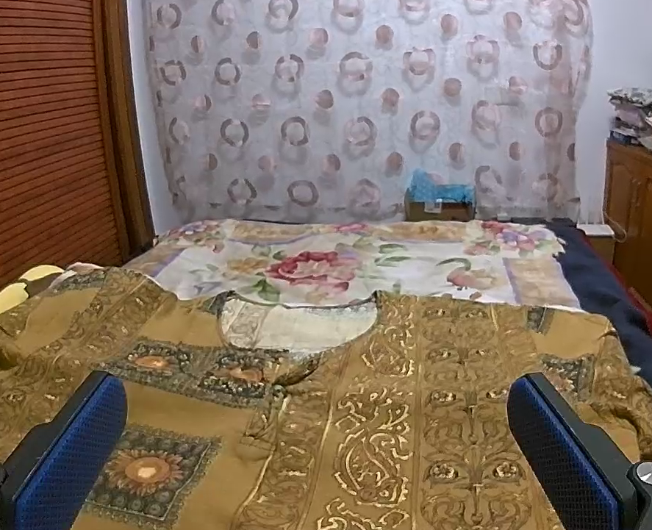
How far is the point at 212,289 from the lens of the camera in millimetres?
1187

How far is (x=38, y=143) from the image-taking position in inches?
39.73

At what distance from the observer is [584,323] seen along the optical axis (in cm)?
42.1

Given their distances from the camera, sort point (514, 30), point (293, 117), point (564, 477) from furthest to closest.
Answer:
point (293, 117), point (514, 30), point (564, 477)

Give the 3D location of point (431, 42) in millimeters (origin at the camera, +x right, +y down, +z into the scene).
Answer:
(485, -1006, 1865)

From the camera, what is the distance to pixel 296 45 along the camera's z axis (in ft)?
6.452

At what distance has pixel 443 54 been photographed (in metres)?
1.876

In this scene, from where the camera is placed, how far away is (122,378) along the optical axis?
39.2cm

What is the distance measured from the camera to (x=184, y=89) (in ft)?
6.951

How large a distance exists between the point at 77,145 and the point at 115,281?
0.914 metres

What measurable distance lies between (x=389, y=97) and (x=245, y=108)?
0.693m

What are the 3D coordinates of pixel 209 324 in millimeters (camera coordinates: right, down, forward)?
(-127, 66, 487)

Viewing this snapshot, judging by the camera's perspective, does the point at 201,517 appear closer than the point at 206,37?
Yes

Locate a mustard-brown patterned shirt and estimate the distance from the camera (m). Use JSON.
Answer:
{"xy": [336, 445], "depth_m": 0.318}

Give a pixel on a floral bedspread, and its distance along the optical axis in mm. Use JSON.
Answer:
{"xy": [358, 261], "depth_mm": 1291}

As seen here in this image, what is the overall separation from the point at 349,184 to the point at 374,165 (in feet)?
0.504

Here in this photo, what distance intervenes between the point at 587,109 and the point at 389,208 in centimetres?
109.8

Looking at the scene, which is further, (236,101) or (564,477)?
(236,101)

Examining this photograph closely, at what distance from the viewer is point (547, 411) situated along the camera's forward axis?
9.1cm
